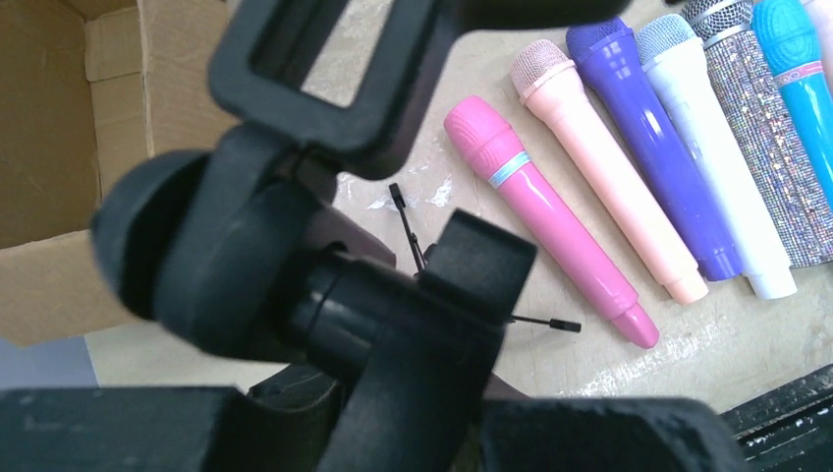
How much reach is still needed along the approach axis to get level with the white microphone located at (672, 54)? Report lengths in centimeters. A rough figure will do.
24

Is the robot's tool lined up with the pink microphone located at (484, 138), allowing 5 cm of error? Return a boolean.
false

Determine the left-right offset of the cardboard box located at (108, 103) from the fingertips. Report lengths in centimeters. A rough figure will do.
left: 28

